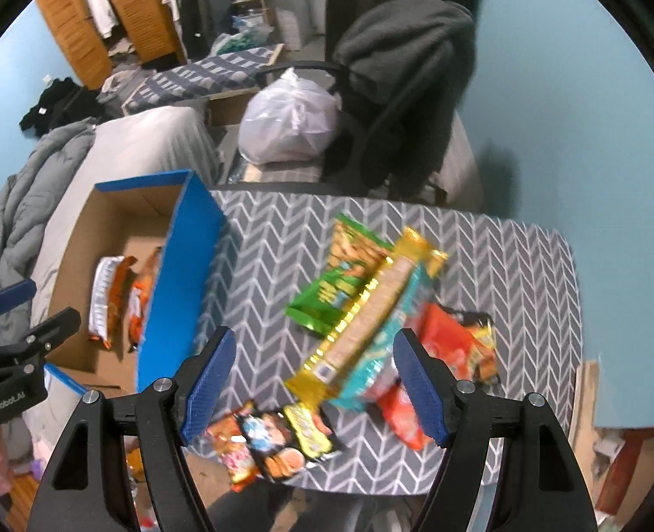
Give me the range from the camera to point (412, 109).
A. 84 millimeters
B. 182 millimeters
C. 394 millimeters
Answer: C
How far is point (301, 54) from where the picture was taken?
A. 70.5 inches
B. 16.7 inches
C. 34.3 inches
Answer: A
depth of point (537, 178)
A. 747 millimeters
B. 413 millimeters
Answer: B
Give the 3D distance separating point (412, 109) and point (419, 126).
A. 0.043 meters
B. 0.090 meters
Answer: A
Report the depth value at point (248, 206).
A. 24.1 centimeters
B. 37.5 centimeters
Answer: B
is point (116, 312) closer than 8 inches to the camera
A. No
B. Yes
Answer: A
